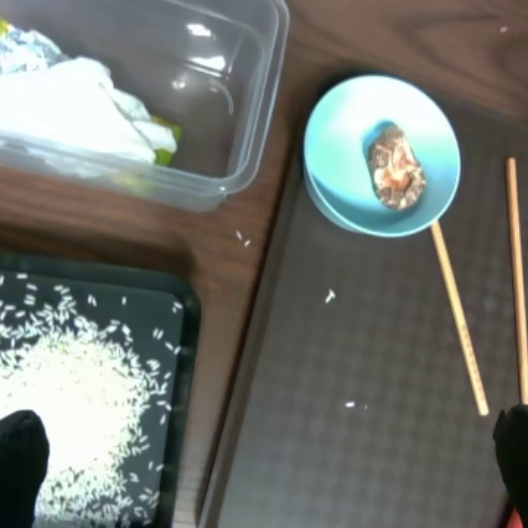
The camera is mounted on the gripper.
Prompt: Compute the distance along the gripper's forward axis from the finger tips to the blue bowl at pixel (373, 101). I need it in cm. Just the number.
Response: 32.2

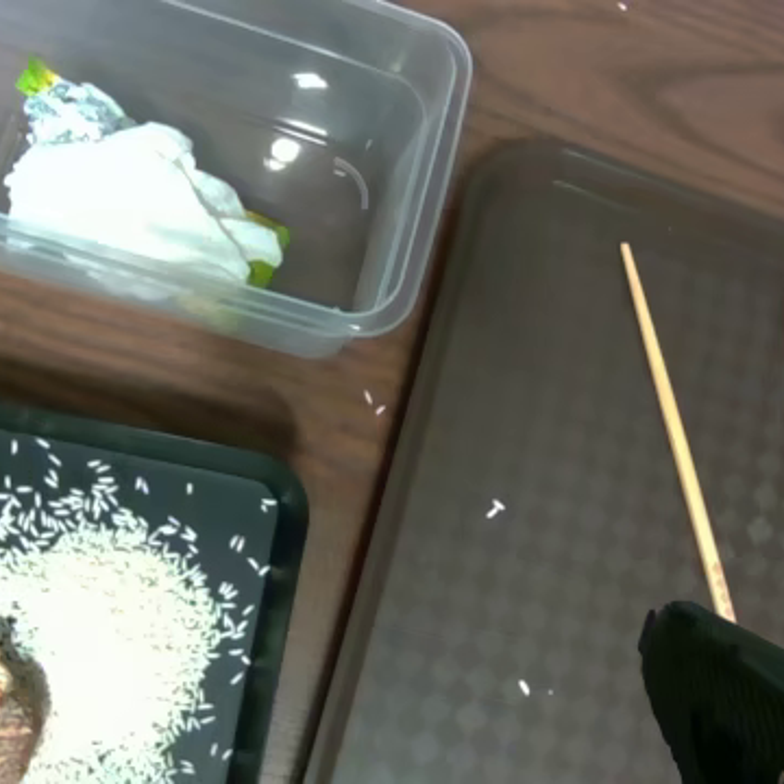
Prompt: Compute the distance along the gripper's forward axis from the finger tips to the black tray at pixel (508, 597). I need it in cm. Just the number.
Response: 19.0

